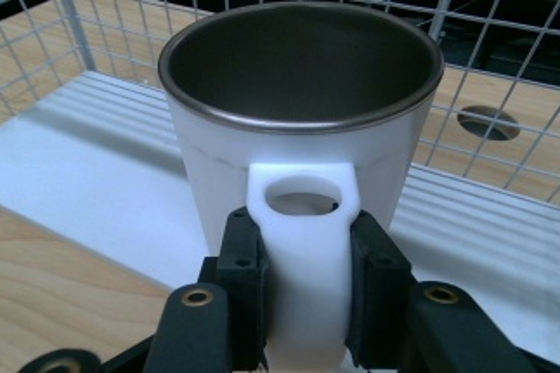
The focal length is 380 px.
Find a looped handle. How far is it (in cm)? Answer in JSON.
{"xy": [304, 235], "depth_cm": 8.2}
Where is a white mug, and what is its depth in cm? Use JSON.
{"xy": [293, 151], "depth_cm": 9.4}
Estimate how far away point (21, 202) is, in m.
0.236
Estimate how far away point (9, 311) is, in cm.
20.3
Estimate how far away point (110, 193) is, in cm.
23.9
